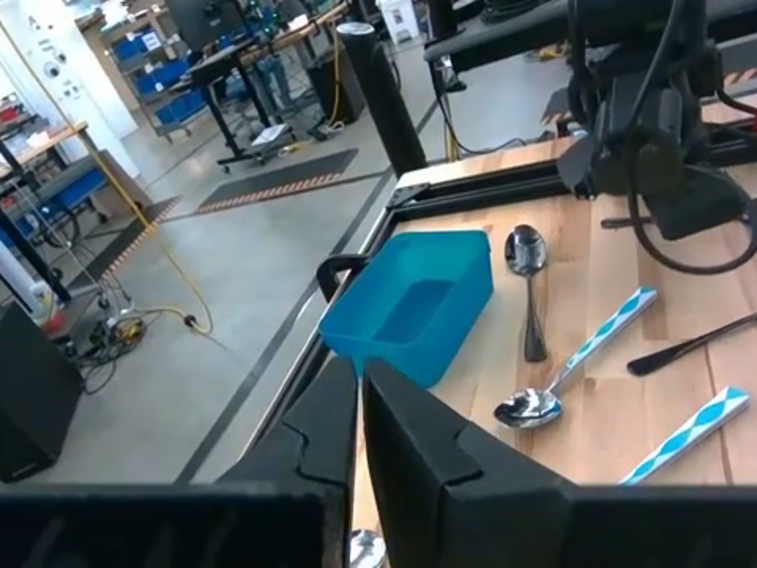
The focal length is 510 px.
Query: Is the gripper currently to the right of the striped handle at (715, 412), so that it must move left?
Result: Nope.
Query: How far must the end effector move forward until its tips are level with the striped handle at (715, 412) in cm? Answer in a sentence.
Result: Along the tool axis, the striped handle at (715, 412) sits beyond the tool tip by 20.1 centimetres.
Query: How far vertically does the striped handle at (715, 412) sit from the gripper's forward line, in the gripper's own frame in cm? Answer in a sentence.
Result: In the gripper's frame, the striped handle at (715, 412) sits relative to its pointing line, up or down, at 14.3 centimetres down.
